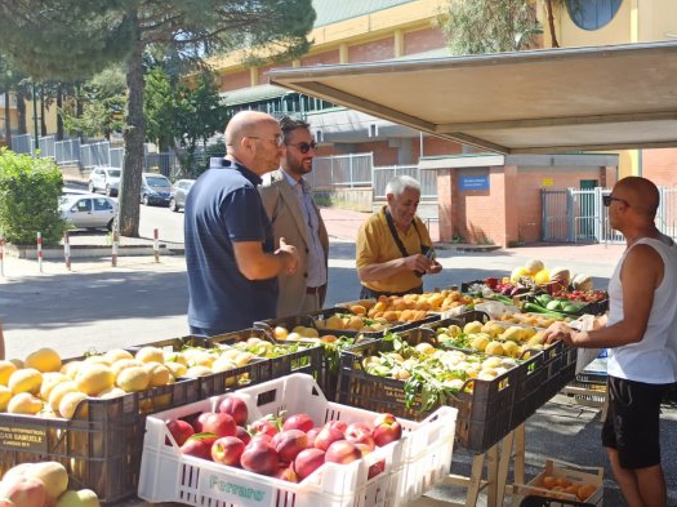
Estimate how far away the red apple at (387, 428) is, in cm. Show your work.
Endpoints: (386, 413), (386, 444)
True size ≈ 10.1 cm
Apparent size = 444 − 413 = 31 px
Focal length ≈ 820 px
Distance = focal length × true size ÷ apparent size = 820 × 10.1 ÷ 31 = 267.2 cm
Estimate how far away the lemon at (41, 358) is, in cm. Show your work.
Endpoints: (24, 360), (61, 360)
True size ≈ 13.8 cm
Apparent size = 61 − 24 = 37 px
Distance = focal length × true size ÷ apparent size = 820 × 13.8 ÷ 37 = 305.8 cm
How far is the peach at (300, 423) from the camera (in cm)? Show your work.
Endpoints: (283, 422), (314, 424)
True size ≈ 10.5 cm
Apparent size = √((314 − 283)² + (424 − 422)²) = 31 px
Distance = focal length × true size ÷ apparent size = 820 × 10.5 ÷ 31 = 277.7 cm
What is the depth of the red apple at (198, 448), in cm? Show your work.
Endpoints: (181, 446), (212, 446)
True size ≈ 9.4 cm
Apparent size = 212 − 181 = 31 px
Distance = focal length × true size ÷ apparent size = 820 × 9.4 ÷ 31 = 248.6 cm
